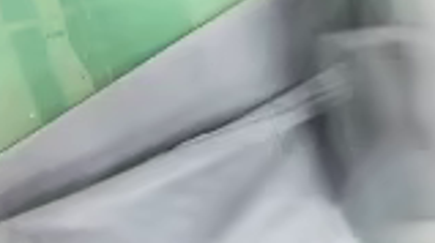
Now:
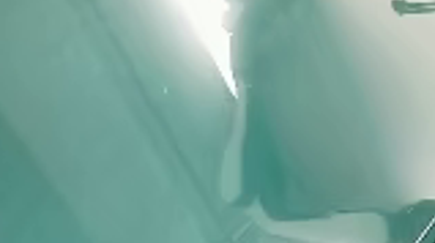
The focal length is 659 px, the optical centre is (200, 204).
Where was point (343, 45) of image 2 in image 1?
out of view
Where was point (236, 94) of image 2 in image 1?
out of view
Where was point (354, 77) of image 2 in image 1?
out of view
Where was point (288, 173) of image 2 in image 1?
out of view
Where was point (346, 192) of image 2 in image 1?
out of view
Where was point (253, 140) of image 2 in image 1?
out of view
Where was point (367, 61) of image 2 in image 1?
out of view
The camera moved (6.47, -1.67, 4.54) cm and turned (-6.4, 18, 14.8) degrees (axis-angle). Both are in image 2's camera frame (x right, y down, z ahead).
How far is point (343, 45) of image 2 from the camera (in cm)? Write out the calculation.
Same point in image 1: out of view, so can't triangulate
Estimated depth ≈ 60.9 cm
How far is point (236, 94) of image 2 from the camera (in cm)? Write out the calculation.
Same point in image 1: out of view, so can't triangulate
Estimated depth ≈ 53.2 cm
